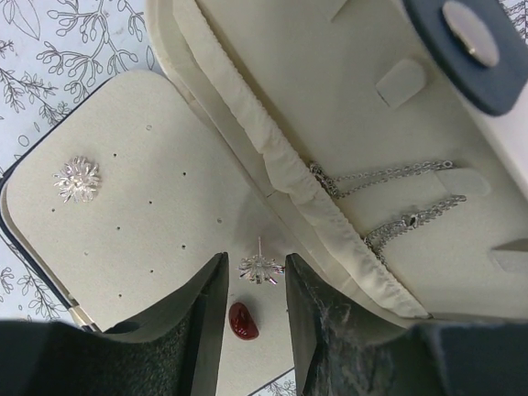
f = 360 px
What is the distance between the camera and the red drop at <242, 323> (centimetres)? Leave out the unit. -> 16.1
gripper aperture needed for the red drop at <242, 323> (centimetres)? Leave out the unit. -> 1.0
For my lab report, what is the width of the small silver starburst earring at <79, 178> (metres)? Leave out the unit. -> 0.019
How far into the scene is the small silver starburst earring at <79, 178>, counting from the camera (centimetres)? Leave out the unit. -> 15.9
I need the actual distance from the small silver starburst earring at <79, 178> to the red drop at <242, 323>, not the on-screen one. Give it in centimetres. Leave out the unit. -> 9.7
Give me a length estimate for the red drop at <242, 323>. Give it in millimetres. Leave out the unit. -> 17
